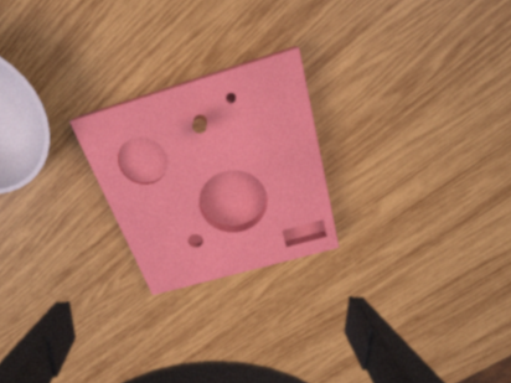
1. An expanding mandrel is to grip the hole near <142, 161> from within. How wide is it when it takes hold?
0.03 metres
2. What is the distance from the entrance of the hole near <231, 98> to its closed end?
0.01 metres
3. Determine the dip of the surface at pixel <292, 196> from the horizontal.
0°
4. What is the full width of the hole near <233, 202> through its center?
0.05 metres
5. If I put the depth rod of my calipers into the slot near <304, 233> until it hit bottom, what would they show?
0.01 metres
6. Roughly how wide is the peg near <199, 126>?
0.01 metres
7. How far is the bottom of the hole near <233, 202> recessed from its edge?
0.01 metres
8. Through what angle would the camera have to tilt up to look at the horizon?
66°
